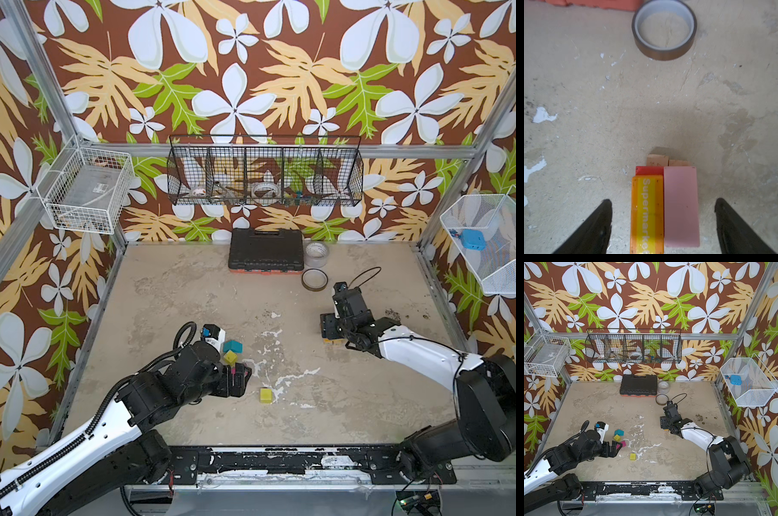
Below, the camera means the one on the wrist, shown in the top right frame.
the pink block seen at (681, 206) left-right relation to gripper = right
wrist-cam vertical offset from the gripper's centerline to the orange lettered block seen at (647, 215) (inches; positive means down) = 1.2
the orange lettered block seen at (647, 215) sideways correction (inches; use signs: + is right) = -0.5
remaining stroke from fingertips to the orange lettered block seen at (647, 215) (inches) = 0.6
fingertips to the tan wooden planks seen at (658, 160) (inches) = 2.7
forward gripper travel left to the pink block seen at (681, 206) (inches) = 0.7
